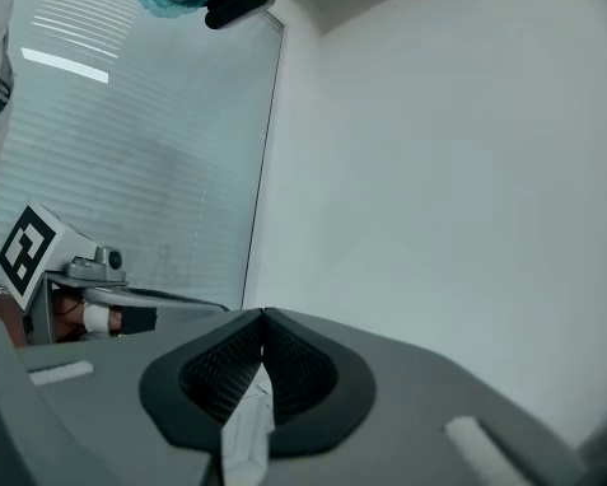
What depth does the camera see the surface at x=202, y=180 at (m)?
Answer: 0.436 meters
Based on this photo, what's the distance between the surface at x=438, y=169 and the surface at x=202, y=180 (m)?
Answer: 0.698 meters
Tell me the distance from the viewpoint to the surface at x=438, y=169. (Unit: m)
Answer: 0.532 meters
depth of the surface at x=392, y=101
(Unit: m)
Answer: 0.621 meters
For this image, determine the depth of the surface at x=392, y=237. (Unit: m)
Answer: 0.606 meters
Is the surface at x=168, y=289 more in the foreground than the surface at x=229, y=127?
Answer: yes
